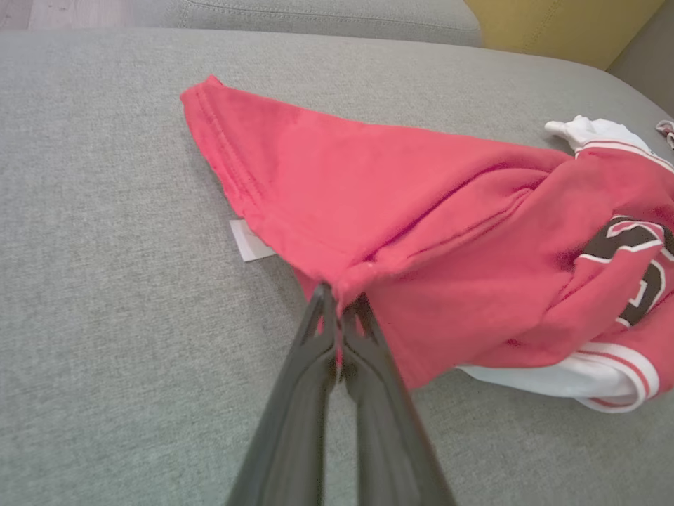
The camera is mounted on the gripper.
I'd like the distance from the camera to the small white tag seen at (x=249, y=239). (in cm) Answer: 18.5
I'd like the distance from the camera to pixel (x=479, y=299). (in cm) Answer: 14.4
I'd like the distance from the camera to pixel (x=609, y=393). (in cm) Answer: 14.9
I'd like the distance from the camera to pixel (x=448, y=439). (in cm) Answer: 16.1
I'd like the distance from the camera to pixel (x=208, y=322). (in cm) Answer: 15.6
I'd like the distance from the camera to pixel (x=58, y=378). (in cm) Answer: 13.1
